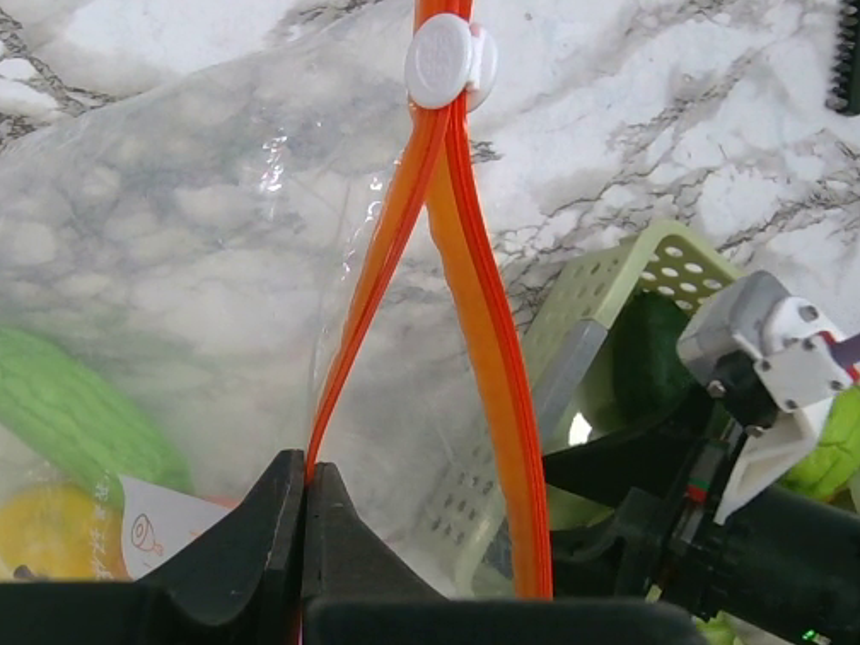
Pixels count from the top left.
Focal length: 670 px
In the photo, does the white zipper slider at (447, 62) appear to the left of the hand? no
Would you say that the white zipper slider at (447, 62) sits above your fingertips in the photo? yes
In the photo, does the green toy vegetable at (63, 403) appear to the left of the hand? yes
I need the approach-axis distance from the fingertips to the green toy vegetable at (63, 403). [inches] about 3.8 in
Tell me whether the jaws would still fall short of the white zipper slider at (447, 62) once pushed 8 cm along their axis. no
